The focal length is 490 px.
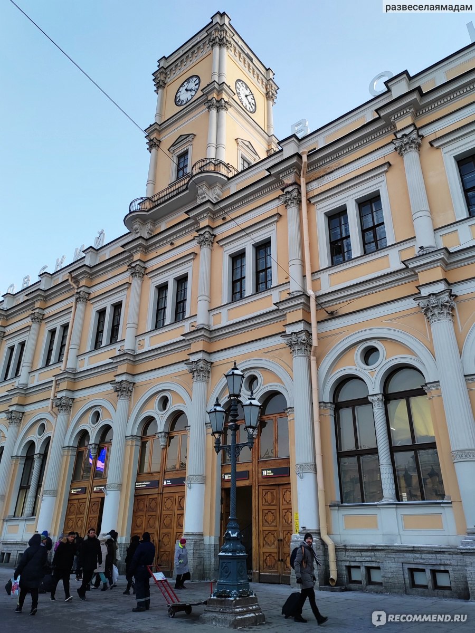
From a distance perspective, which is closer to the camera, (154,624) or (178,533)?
(154,624)

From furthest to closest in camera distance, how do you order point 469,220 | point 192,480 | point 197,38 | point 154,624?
point 197,38 → point 192,480 → point 469,220 → point 154,624

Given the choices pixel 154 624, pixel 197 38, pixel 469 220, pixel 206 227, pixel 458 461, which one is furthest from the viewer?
pixel 197 38

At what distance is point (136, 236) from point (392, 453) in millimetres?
15854

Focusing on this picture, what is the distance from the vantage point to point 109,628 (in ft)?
26.9

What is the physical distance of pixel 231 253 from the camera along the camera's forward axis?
19.5m

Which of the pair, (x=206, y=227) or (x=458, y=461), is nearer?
(x=458, y=461)

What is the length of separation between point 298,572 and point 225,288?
1169 centimetres

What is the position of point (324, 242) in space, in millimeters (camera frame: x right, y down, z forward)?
(2928, -2501, 16562)

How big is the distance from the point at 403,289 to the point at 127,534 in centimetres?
1335

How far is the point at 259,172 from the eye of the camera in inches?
781

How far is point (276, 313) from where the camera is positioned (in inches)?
650

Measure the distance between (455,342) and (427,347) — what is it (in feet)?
2.80

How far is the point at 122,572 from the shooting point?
1753 cm

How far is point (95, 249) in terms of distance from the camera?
86.6ft

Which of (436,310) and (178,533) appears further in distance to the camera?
(178,533)

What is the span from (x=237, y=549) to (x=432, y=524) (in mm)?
5260

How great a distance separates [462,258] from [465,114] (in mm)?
4711

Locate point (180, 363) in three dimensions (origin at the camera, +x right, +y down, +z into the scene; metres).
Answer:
(-2.22, 1.85, 19.20)

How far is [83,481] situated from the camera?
69.6 ft

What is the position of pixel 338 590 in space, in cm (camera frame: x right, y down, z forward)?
(245, 668, 1199)

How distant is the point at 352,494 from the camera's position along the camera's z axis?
1342cm

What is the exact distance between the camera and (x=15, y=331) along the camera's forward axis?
98.9ft
